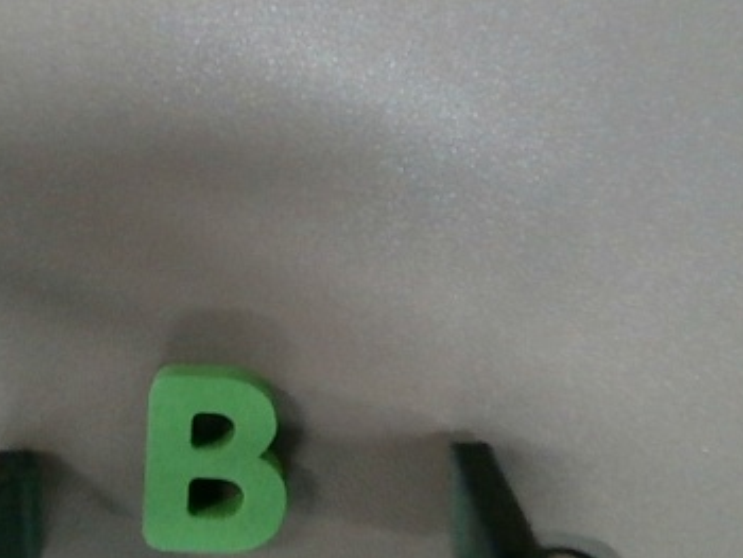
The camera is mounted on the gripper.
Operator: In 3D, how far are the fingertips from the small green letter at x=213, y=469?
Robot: 1.1in
